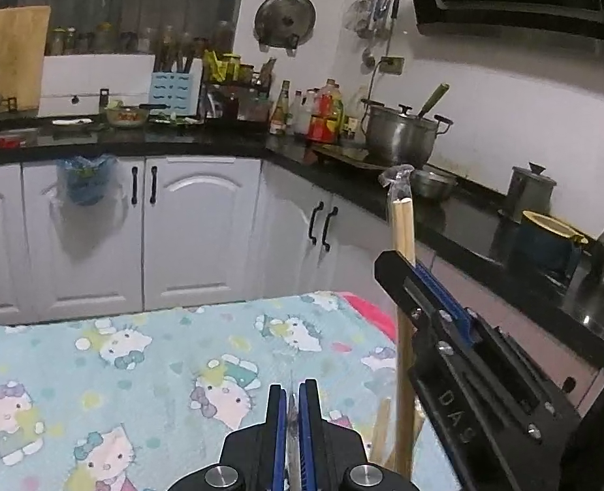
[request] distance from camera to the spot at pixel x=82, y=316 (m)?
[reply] I'd estimate 1.304 m.
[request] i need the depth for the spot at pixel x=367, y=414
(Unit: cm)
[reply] About 48.3 cm.
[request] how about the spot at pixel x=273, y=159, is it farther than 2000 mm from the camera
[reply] no
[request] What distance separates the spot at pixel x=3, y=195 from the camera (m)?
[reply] Estimated at 1.001 m.
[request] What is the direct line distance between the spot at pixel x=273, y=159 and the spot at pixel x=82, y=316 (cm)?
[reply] Just about 88.7 cm.
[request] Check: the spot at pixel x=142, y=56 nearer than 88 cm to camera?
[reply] no
